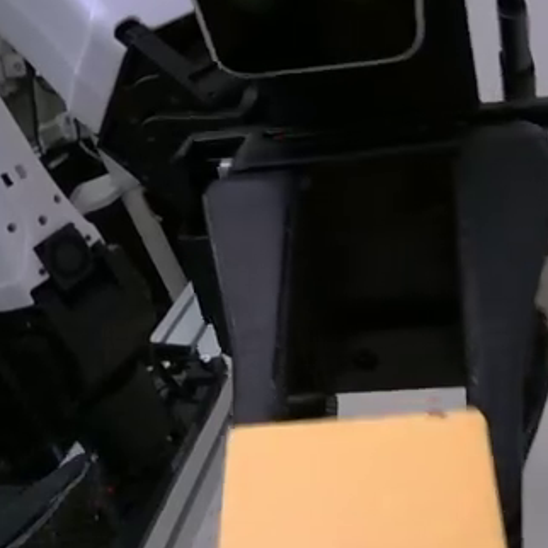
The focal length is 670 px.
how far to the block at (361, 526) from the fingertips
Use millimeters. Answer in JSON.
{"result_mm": 20}
